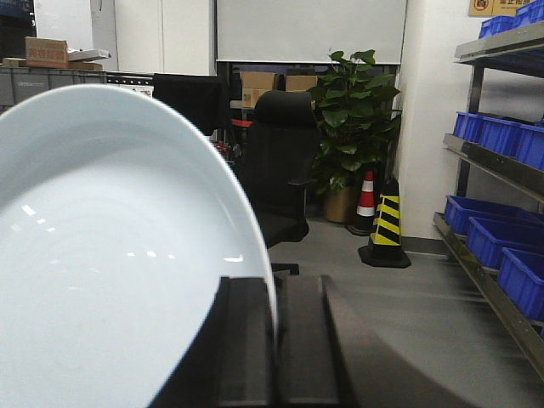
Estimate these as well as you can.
[request] Do you think the potted plant at (354, 118) or the white plate at (102, 254) is closer to the camera?
1. the white plate
2. the potted plant
[reply] 1.
[request] nearer the camera? point (110, 161) or point (404, 312)
1. point (110, 161)
2. point (404, 312)
[reply] 1.
[request] the depth at point (417, 215)?
1. 9.28m
2. 2.86m
3. 4.23m
4. 6.27m
[reply] 2.
